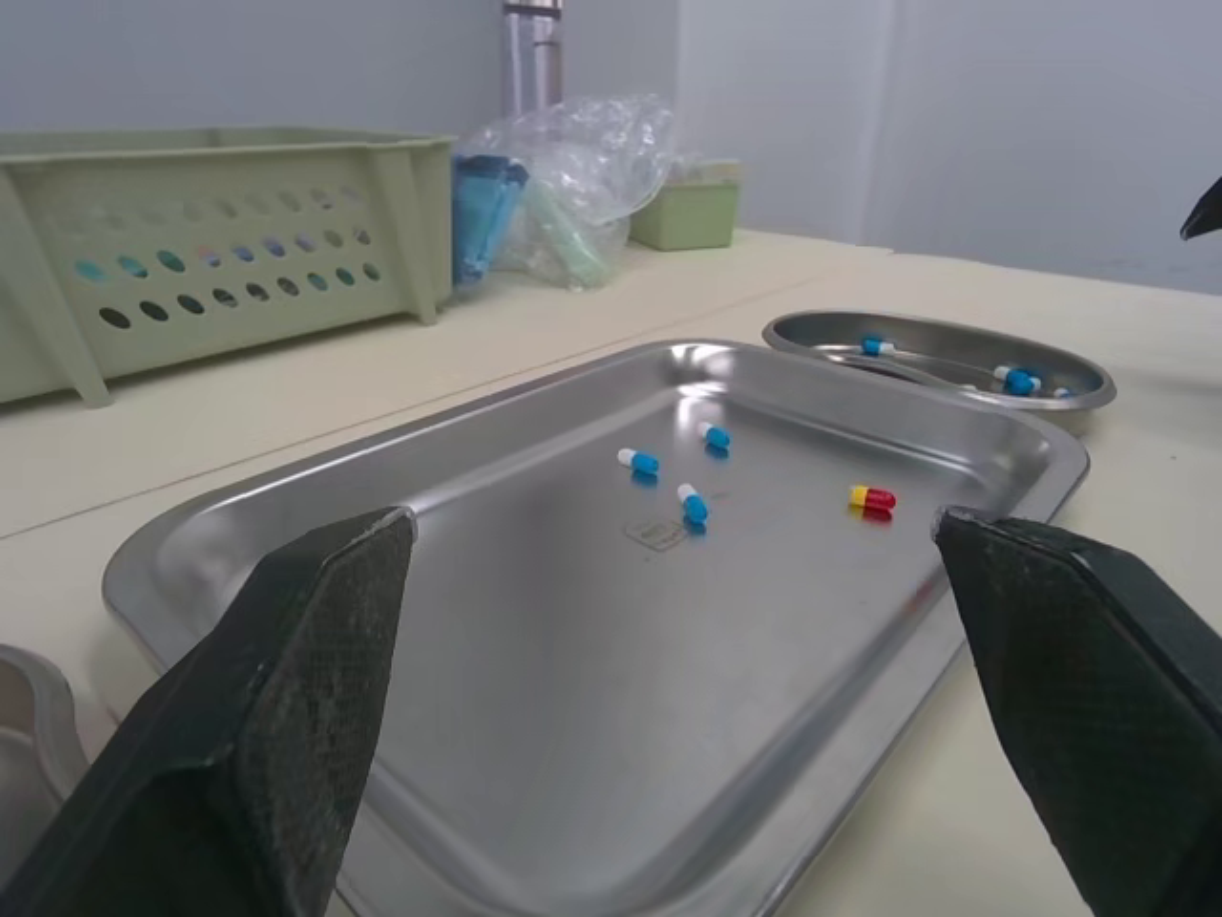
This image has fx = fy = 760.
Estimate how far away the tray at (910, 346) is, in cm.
40.2
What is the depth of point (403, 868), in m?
0.12
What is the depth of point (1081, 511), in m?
0.29
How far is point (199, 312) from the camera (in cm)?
39.2
